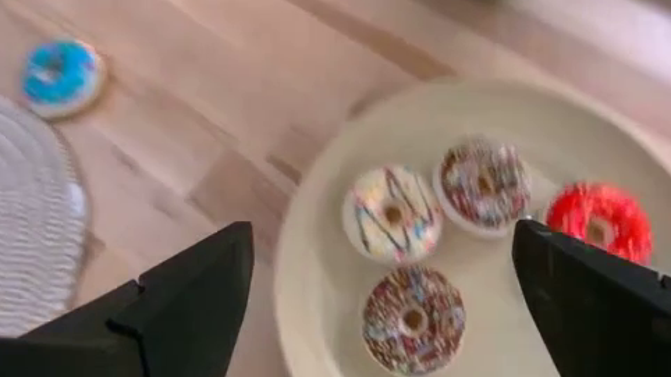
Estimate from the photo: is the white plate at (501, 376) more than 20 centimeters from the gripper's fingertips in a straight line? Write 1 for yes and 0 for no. 0
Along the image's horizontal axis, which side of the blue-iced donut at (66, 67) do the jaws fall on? Right.
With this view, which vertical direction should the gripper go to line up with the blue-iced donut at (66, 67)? Up.
